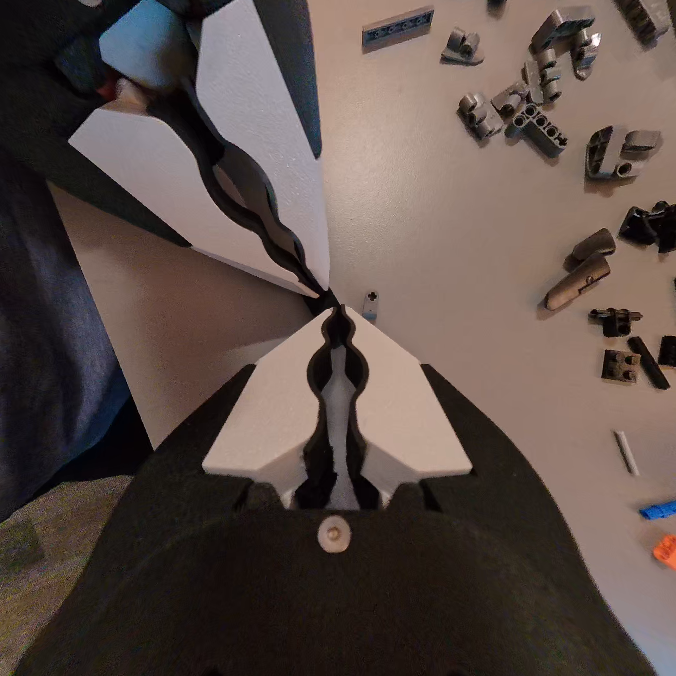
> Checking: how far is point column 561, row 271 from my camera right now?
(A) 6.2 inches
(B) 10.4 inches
(A)
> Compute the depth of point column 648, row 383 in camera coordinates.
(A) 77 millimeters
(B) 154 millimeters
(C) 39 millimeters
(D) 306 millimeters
(B)
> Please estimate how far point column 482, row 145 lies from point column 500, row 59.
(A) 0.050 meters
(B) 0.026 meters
(A)
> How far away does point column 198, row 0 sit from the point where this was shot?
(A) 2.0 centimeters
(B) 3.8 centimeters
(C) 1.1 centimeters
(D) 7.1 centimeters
(D)
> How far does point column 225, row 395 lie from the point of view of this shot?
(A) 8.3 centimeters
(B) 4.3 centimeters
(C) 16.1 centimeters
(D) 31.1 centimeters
(A)
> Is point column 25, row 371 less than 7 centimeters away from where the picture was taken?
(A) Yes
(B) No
(B)
